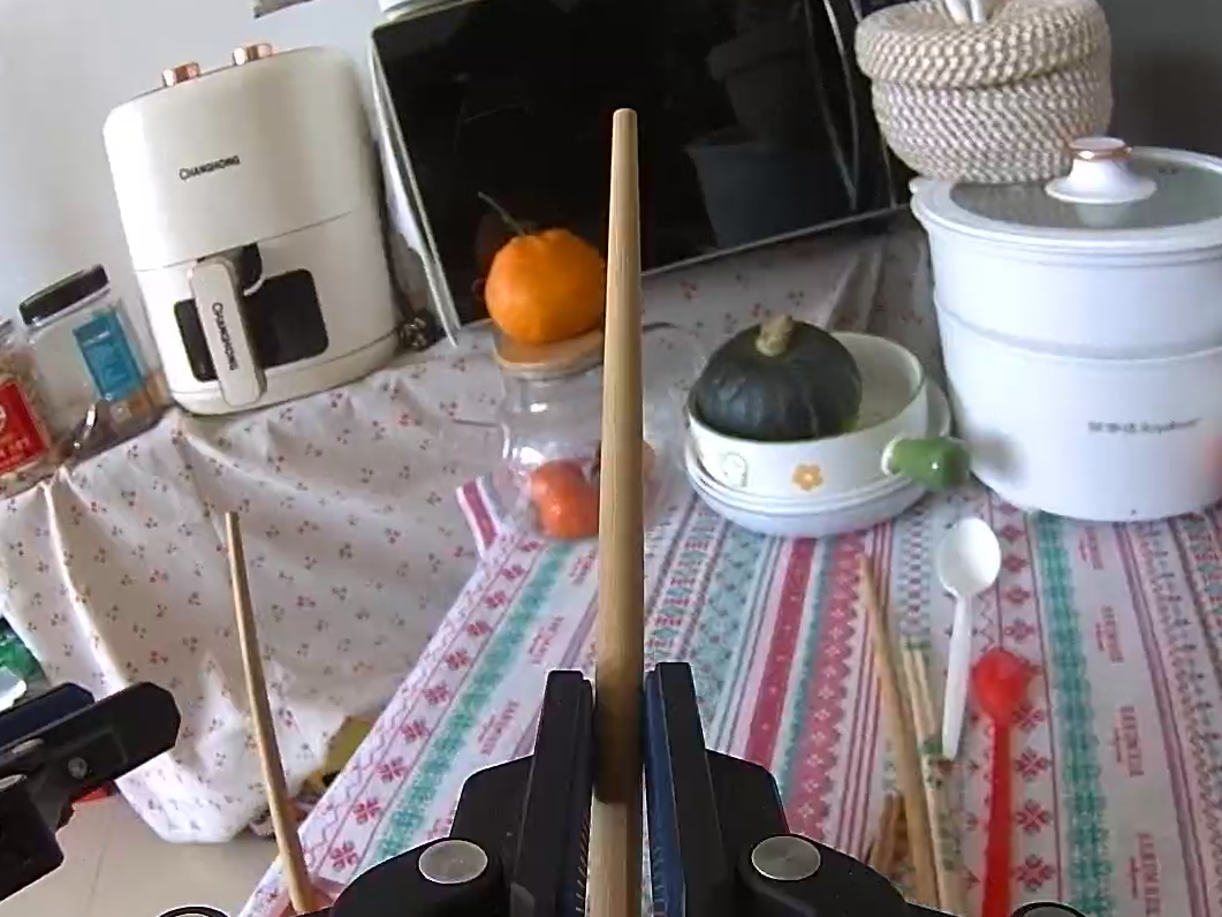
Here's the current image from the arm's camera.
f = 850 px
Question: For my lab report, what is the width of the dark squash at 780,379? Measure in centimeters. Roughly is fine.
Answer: 10 cm

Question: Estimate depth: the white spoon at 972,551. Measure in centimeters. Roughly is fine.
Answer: 45 cm

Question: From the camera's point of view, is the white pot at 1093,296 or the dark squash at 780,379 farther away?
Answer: the dark squash

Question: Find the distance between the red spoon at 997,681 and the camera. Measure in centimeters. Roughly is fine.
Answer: 37 cm

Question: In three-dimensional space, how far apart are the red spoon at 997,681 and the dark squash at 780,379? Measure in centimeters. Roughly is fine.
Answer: 22 cm

